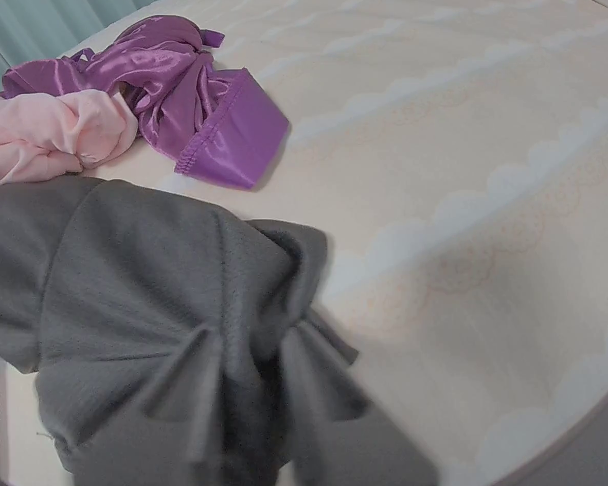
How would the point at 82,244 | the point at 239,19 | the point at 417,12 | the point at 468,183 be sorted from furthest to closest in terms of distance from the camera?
the point at 239,19 > the point at 417,12 > the point at 468,183 > the point at 82,244

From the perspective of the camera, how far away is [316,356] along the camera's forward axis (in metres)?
0.073

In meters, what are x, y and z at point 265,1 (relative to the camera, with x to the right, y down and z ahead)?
(-0.036, -0.319, 0.263)

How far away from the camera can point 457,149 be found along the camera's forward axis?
0.112m

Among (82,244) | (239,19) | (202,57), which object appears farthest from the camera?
(239,19)

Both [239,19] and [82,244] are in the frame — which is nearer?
[82,244]

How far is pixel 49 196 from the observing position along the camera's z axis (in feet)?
0.288

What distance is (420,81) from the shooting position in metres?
0.137

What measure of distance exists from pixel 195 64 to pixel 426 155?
15.2cm

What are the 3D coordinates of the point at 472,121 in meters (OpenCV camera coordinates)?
(0.088, -0.055, 0.118)

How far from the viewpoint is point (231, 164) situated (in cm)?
11.5

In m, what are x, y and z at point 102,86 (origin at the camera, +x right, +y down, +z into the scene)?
(-0.131, -0.099, 0.122)

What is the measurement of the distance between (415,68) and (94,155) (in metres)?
0.214

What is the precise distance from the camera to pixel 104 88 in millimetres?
120

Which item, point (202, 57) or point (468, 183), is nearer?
point (468, 183)

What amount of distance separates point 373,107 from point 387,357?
0.117m

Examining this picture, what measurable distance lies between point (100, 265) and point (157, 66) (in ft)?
0.447

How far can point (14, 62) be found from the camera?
2.140 feet

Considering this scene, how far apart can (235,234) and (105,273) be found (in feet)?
0.161

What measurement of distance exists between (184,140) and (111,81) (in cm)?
7.9

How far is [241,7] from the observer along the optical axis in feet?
0.874

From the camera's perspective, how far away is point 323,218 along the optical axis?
0.108 meters
